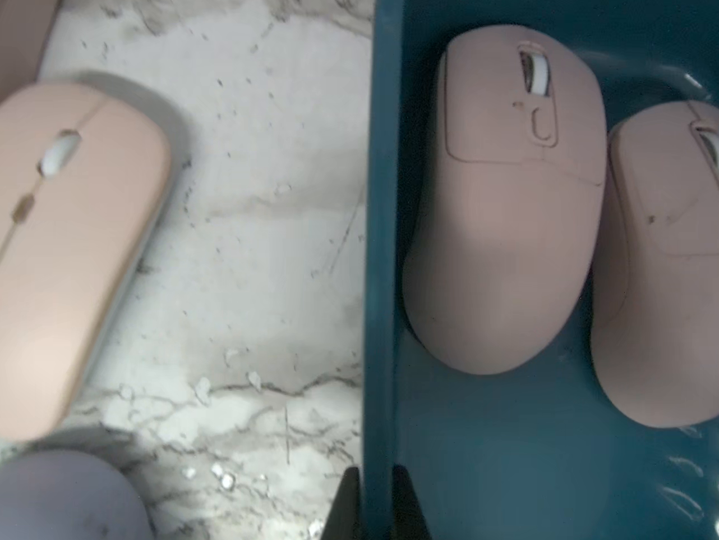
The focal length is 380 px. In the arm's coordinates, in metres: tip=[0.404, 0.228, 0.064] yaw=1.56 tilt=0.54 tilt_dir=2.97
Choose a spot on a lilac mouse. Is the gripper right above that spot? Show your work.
Lilac mouse: at (41, 534)
Where the gripper would land: (383, 495)
Offset right in the picture ≈ -0.106 m
Offset up in the picture ≈ -0.024 m
Picture right, in the arm's axes = (cos(yaw), sin(yaw)) = (cos(1.56), sin(1.56)) = (0.011, 1.000)
Picture up, in the arm's axes = (-sin(yaw), cos(yaw)) = (-1.000, 0.011)
Move = offset right · picture right + offset up · picture up = -0.106 · (0.011, 1.000) + (-0.024) · (-1.000, 0.011) = (0.023, -0.106) m
Goal = tip + move = (0.404, 0.228) + (0.023, -0.106) = (0.427, 0.122) m
Length of the move = √(0.023² + (-0.106)²) = 0.108 m
Lined up (within 0.02 m)? 0.108 ≥ 0.02, so no
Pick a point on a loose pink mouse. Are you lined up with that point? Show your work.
Loose pink mouse: at (29, 255)
Where the gripper would land: (383, 495)
Offset right in the picture ≈ -0.104 m
Offset up in the picture ≈ 0.058 m
Picture right, in the arm's axes = (cos(yaw), sin(yaw)) = (cos(1.56), sin(1.56)) = (0.011, 1.000)
Picture up, in the arm's axes = (-sin(yaw), cos(yaw)) = (-1.000, 0.011)
Move = offset right · picture right + offset up · picture up = -0.104 · (0.011, 1.000) + 0.058 · (-1.000, 0.011) = (-0.059, -0.103) m
Goal = tip + move = (0.404, 0.228) + (-0.059, -0.103) = (0.345, 0.125) m
Length of the move = √((-0.059)² + (-0.103)²) = 0.119 m
Lined up (within 0.02 m)? 0.119 ≥ 0.02, so no
